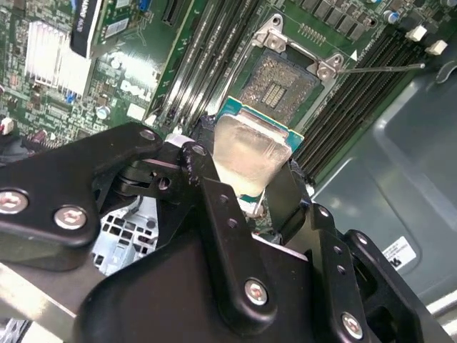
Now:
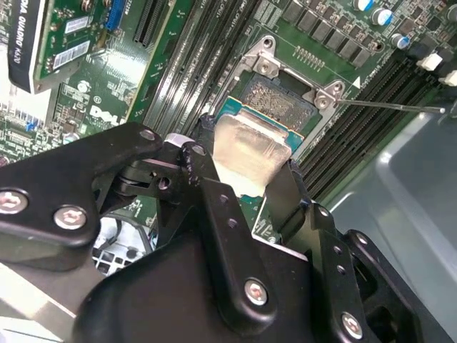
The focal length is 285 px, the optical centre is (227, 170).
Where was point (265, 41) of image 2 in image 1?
[274, 20]
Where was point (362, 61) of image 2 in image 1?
[358, 35]
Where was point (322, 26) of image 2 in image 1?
[323, 5]
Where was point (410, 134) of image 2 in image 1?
[403, 102]
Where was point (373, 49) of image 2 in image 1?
[367, 25]
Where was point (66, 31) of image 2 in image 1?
[117, 6]
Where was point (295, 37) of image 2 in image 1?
[299, 15]
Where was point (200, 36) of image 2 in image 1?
[218, 15]
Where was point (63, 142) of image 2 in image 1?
[95, 115]
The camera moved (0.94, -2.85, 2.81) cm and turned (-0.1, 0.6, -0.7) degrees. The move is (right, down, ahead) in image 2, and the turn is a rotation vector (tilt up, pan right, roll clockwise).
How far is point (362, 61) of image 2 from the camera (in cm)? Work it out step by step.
Match in image 1: (358, 35)
Lens distortion: small
Without the rotation = (358, 35) rotated by (0.1, -0.6, 0.7) degrees = (356, 37)
Parallax in y = 37 − 61 = -24 px
Pixels from centre = 37 − 170 = -133 px
Depth = (focal length × move down − pixels from centre × move ahead) ÷ parallax = (285 × (-2.85) − (-133) × 2.81) ÷ (-24) = (-812.25 − (-373.73)) ÷ (-24) = -438.52 ÷ (-24) = 18.3 cm
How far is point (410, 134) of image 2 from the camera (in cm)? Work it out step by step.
Match in image 1: (403, 102)
Lens distortion: small
Without the rotation = (403, 102) rotated by (0.1, -0.6, 0.7) degrees = (400, 104)
Parallax in y = 104 − 134 = -30 px
Pixels from centre = 104 − 170 = -66 px
Depth = (focal length × move down − pixels from centre × move ahead) ÷ parallax = (285 × (-2.85) − (-66) × 2.81) ÷ (-30) = (-812.25 − (-185.46)) ÷ (-30) = -626.79 ÷ (-30) = 20.9 cm
